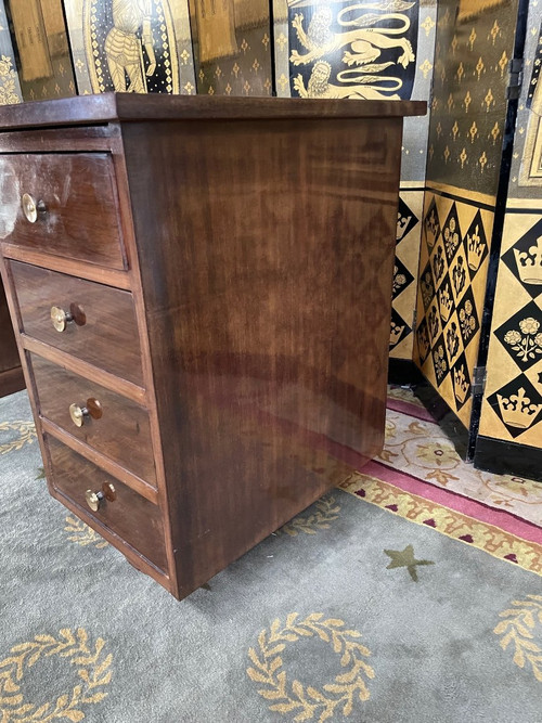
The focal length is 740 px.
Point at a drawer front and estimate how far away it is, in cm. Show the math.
Pixel: (112, 512)
Edges: (46, 441), (166, 558)
Apparent size = sqrt((166 - 46)^2 + (558 - 441)^2) = 168 px
Actual size: about 27.0 cm
Depth = focal length * actual size / apparent size = 740 * 27.0 / 168 = 118.9 cm
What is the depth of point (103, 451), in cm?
117.2
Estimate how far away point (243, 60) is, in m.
1.769
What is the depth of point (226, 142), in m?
1.003
